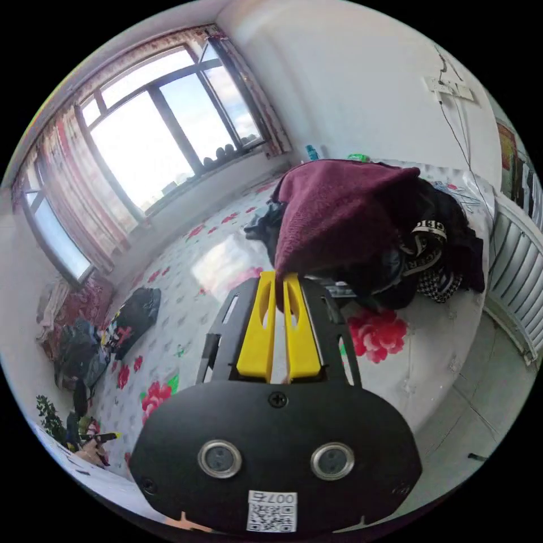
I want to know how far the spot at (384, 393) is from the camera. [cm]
20.0

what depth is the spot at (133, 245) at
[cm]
122.5

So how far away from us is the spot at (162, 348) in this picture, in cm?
49.7

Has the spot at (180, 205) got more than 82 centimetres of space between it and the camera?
Yes.

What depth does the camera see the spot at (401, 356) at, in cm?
22.8

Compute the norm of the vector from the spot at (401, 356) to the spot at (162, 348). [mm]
739

